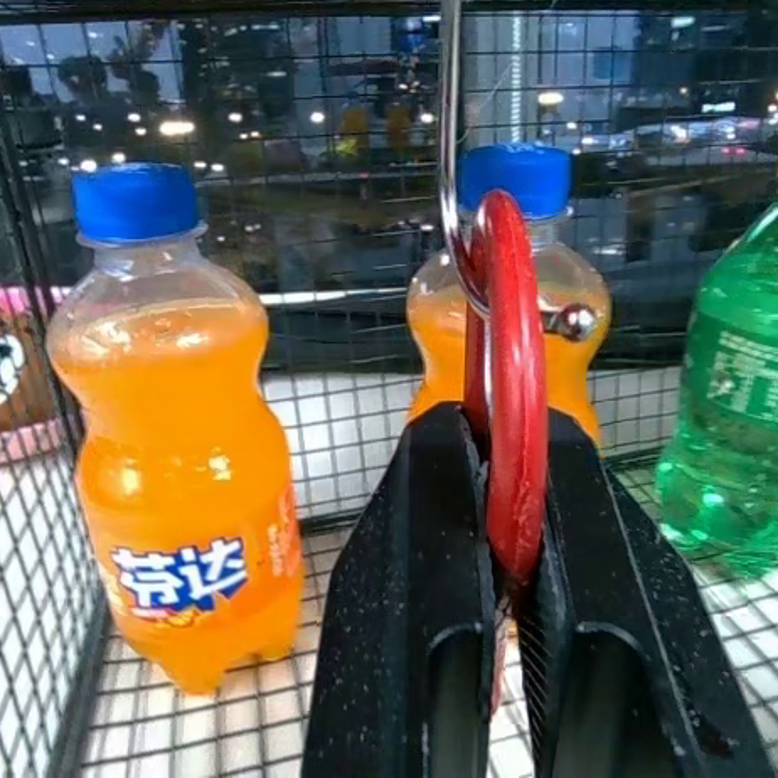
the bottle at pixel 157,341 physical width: 6 cm
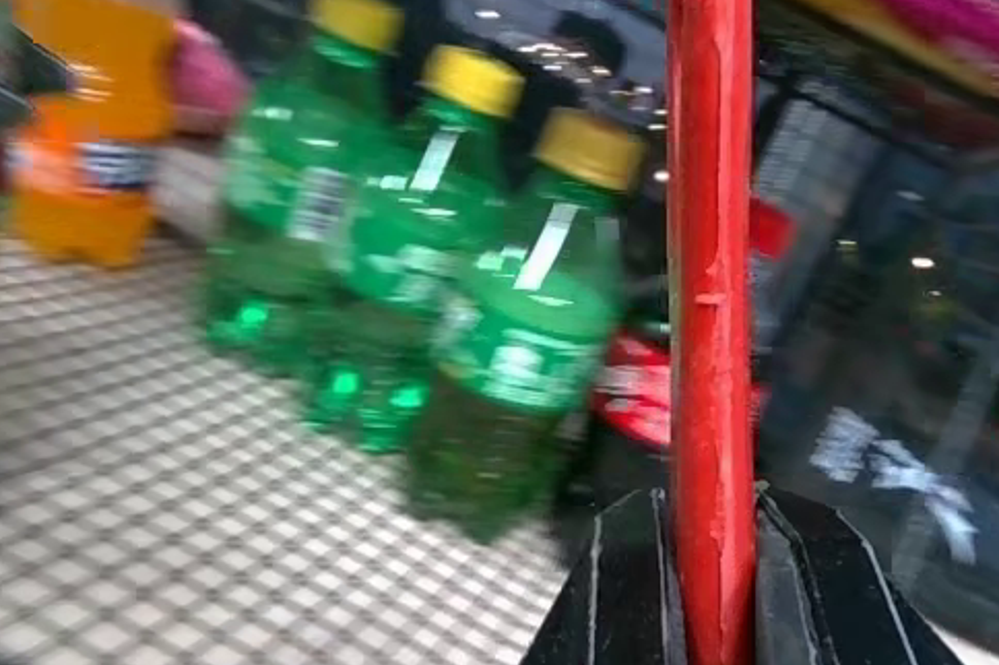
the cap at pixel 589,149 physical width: 2 cm
